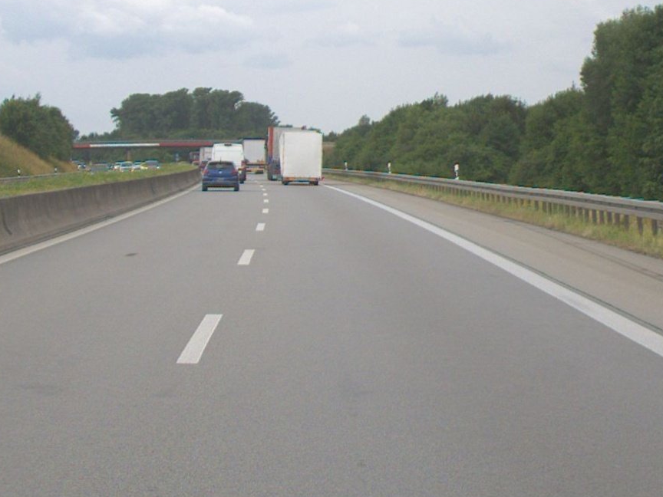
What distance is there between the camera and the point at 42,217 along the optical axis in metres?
46.3

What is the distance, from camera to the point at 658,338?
21848 millimetres

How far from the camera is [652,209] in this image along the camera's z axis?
1901 inches

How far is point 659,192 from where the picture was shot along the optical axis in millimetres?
49312
